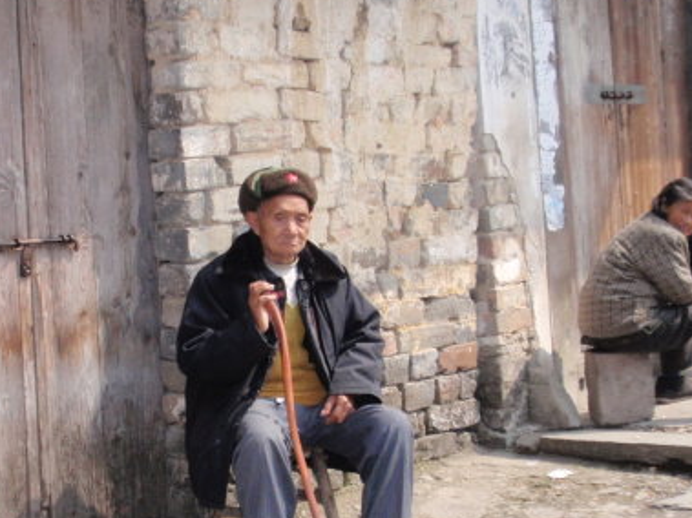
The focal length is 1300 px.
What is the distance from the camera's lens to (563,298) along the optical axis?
6.89 metres

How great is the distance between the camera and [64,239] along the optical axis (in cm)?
472

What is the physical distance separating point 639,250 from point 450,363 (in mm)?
1019

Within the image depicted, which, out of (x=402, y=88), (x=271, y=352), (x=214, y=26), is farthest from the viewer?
(x=402, y=88)

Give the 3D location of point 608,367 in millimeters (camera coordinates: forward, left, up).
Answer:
(6213, -1236, -514)

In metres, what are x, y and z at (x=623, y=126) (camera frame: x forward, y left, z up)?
(7.63, -1.59, 0.76)

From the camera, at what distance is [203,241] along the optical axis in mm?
4865

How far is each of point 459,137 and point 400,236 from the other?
64 cm

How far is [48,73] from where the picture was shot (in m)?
4.72

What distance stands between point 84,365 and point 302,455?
42.7 inches

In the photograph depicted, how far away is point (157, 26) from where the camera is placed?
16.1 feet

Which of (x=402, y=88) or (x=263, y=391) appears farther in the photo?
(x=402, y=88)

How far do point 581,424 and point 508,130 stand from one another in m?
1.47

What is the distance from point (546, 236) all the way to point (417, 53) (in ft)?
4.34

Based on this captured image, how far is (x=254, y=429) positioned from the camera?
4123 mm

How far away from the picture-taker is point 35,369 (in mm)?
4657

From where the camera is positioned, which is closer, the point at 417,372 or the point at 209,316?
the point at 209,316

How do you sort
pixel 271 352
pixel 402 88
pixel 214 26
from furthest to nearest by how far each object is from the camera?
pixel 402 88
pixel 214 26
pixel 271 352

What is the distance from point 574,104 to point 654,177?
38.3 inches

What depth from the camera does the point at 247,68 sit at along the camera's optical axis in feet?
16.7

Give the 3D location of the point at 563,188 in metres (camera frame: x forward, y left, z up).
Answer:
(6.95, -1.14, 0.37)

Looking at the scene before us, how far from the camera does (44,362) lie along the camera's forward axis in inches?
184

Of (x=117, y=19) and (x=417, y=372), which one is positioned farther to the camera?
(x=417, y=372)
